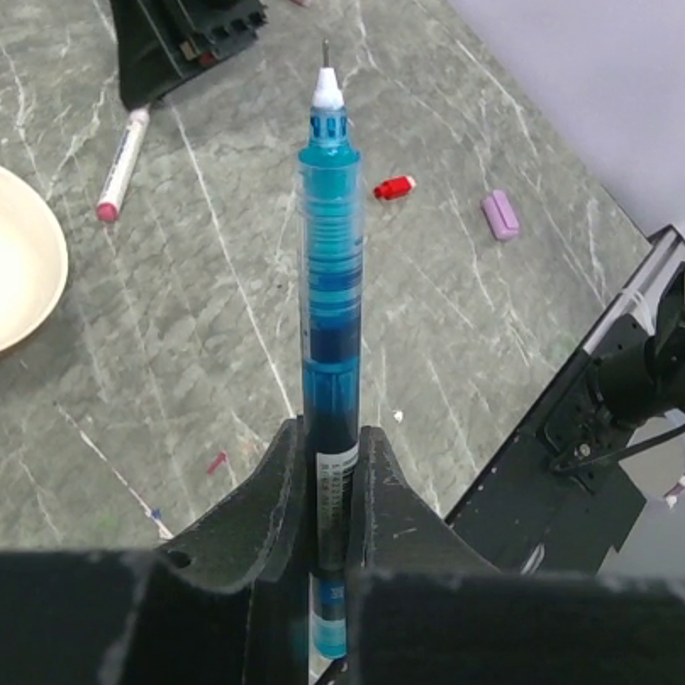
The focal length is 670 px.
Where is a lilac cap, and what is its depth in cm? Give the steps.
Pixel: (497, 207)
Opposite edges: (491, 193), (509, 237)
Size in the image = sqrt((509 - 491)**2 + (237 - 193)**2) = 48 px
True size ~ 4.4 cm
Distance from the camera = focal length * true size / size in the image = 670 * 4.4 / 48 = 61.4 cm
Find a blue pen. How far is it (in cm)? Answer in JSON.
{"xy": [331, 258], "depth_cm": 9.7}
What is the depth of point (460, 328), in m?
0.534
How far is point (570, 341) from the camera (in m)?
0.597
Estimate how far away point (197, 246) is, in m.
0.441
